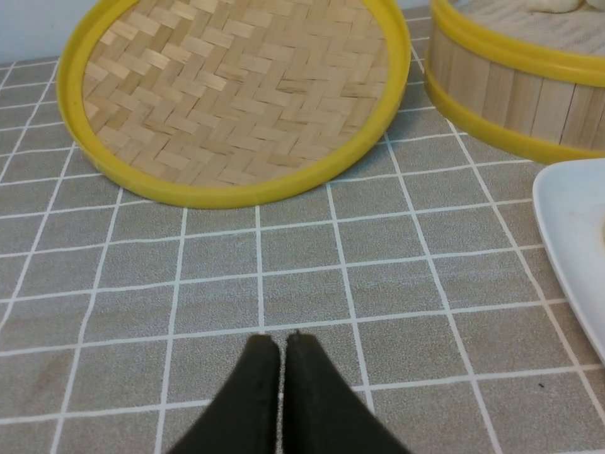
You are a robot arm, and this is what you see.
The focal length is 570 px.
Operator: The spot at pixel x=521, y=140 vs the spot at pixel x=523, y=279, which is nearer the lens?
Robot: the spot at pixel x=523, y=279
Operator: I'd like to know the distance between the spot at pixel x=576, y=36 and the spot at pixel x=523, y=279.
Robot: 9.6 in
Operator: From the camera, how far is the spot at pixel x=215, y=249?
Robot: 13.6 in
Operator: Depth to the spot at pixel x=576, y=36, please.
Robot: 17.9 in
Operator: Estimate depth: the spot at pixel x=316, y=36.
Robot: 18.4 in
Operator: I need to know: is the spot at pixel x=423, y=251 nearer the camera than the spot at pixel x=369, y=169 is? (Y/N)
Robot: Y
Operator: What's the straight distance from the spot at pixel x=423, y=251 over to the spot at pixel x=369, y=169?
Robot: 3.4 in
